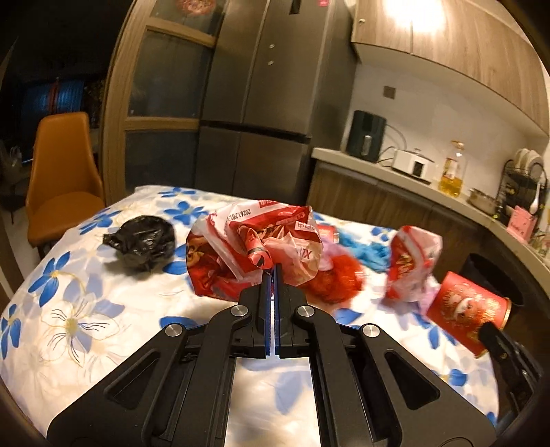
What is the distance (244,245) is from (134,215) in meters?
0.334

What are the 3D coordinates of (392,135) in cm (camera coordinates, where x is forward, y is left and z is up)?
(117.5, -81.6, 56.3)

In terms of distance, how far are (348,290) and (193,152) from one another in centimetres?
133.4

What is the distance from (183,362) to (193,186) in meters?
1.459

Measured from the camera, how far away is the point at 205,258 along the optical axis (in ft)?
0.441

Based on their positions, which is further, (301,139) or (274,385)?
(301,139)

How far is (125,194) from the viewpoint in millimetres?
952

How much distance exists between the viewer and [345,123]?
1.316 m

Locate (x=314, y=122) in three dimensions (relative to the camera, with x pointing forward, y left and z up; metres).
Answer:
(0.873, -0.192, 0.439)

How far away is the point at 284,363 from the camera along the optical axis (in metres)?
0.165

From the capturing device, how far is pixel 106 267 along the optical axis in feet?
0.672

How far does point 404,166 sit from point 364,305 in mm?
1014

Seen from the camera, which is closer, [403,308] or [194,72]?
[403,308]

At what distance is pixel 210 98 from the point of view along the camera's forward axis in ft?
3.463

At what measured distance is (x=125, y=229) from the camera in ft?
0.690

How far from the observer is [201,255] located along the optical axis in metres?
0.135

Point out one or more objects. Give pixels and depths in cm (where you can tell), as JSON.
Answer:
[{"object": "orange chair", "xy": [58, 179]}, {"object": "red bag", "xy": [337, 279], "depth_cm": 21.7}, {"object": "black bag", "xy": [144, 246], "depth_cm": 20.3}, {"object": "fridge", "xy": [275, 103], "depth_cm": 86.7}, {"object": "floral tablecloth", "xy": [103, 309], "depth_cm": 15.2}]

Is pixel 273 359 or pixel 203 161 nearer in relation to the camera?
pixel 273 359
